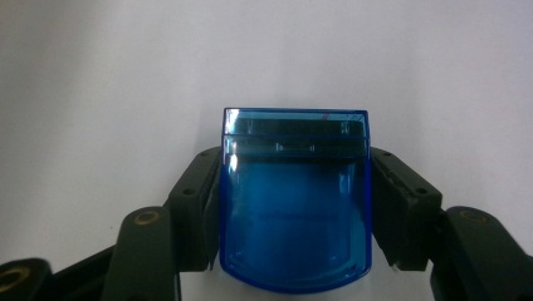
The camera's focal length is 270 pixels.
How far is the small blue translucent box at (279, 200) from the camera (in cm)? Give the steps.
True span ~ 4.2 cm
Edge pixels: (221, 200), (368, 200)
Span in the image = 368 - 221 = 147 px
Depth = focal length * true span / span in the image = 270 * 4.2 / 147 = 7.7 cm
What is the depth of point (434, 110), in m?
0.119
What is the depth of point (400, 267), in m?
0.070
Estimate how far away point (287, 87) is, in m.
0.120
